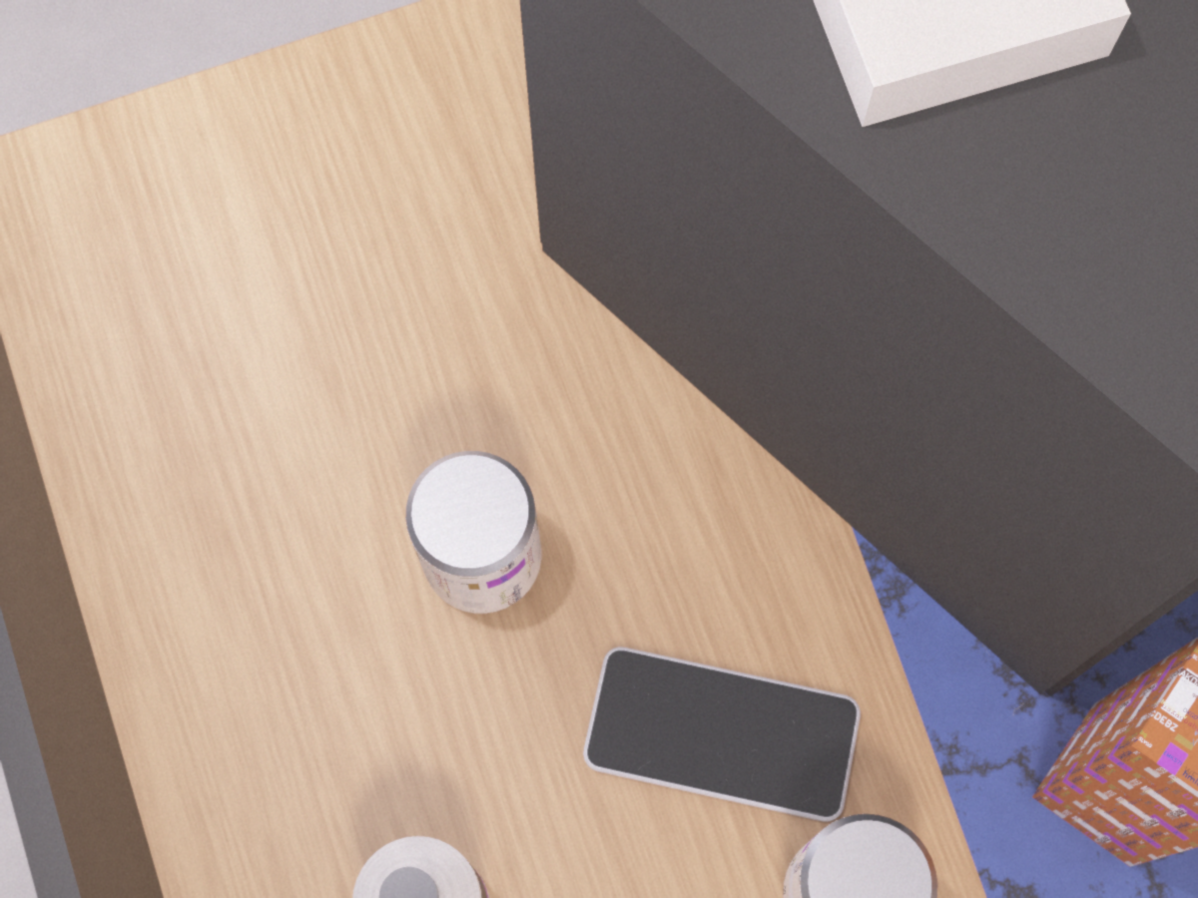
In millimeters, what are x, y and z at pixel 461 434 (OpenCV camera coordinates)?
(-87, -9, 1206)

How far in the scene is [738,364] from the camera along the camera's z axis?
1.113 metres

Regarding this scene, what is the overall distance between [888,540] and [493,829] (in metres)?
0.294

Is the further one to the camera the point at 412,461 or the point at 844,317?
the point at 412,461

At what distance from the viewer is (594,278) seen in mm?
1200

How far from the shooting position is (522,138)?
126.5 cm

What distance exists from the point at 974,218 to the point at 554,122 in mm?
305

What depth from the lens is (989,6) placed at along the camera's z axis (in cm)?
78.9

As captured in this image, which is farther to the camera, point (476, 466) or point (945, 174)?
point (476, 466)

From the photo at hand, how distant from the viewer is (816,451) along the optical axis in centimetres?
112.6

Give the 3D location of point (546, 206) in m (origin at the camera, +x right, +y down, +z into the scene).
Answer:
(-0.032, -0.148, 1.160)

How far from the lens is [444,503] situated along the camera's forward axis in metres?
1.080

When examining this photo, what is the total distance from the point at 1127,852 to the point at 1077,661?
0.130m

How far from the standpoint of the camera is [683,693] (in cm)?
115.0

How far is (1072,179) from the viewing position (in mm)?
808

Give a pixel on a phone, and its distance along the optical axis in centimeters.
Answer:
[723,733], 114.3 centimeters

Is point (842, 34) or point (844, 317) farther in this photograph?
point (844, 317)

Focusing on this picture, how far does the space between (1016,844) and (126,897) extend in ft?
1.686
